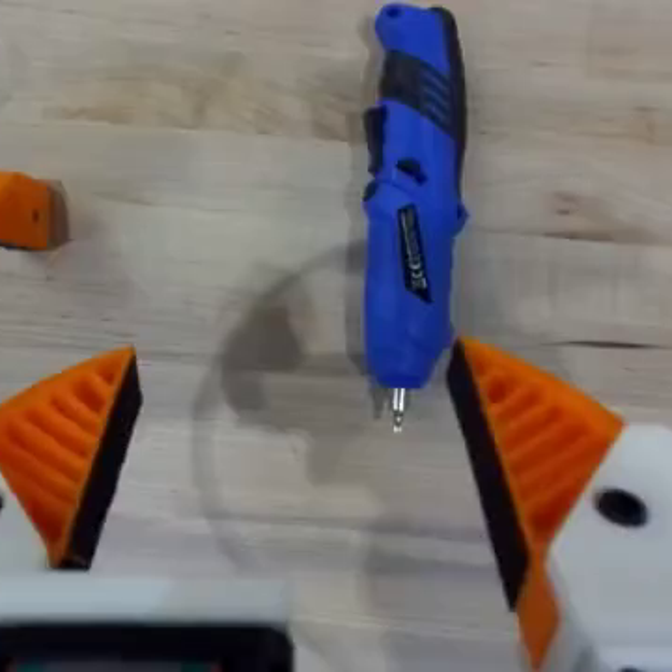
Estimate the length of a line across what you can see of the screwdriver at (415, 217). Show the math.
Real size ≈ 5.3 cm
Opposite edges: (368, 218), (467, 217)
Apparent size = √((467 - 368)² + (218 - 217)²) = 99 px
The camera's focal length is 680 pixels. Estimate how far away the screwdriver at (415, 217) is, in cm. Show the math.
Depth = focal length × real size / apparent size = 680 × 5.3 / 99 = 36.4 cm
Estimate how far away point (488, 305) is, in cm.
39.6
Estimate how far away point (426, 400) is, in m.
0.40
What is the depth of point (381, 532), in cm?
40.3
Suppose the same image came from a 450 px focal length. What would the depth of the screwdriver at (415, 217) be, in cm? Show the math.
Depth = focal length × real size / apparent size = 450 × 5.3 / 99 = 24.1 cm
